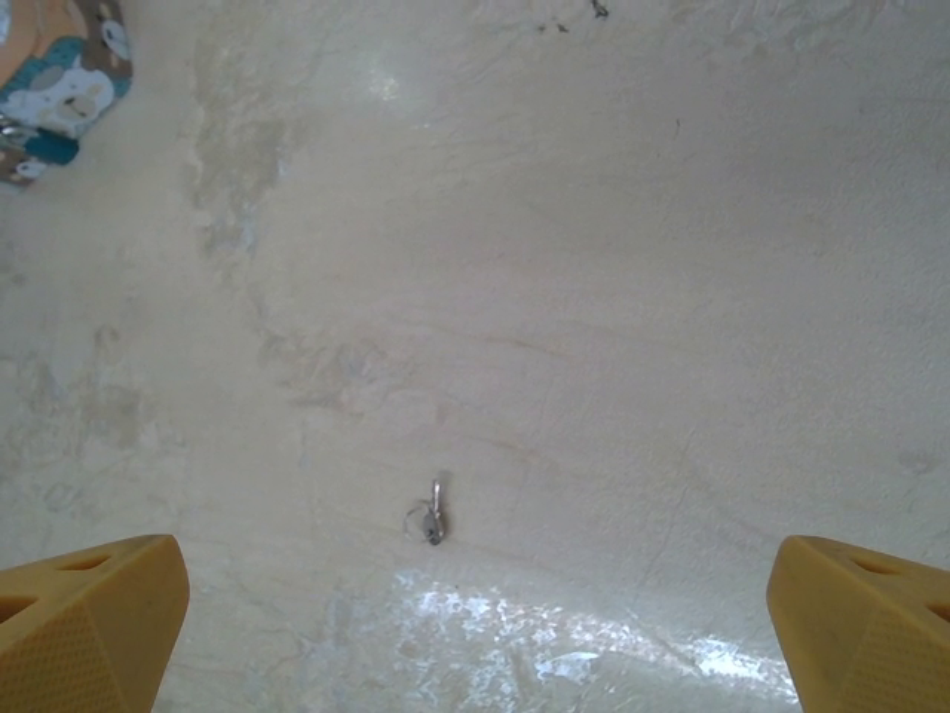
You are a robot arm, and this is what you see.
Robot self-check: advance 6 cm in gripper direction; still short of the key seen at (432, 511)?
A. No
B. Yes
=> B
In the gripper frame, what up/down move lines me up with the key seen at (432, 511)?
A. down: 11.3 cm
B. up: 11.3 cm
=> A
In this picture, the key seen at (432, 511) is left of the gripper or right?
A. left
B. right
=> A
